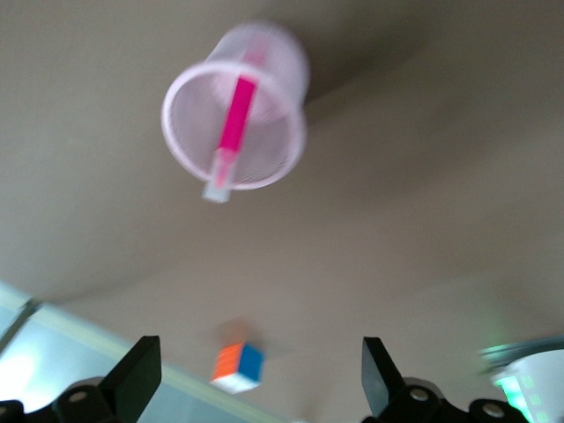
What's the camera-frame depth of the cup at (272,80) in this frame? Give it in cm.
Roughly 20.0 centimeters.
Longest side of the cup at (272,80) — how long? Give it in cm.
Roughly 12.2 centimeters.
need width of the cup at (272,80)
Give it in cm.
Roughly 8.6 centimeters.
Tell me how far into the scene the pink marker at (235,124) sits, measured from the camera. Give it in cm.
Roughly 24.7 centimeters.
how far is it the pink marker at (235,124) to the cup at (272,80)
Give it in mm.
Roughly 56 millimeters.
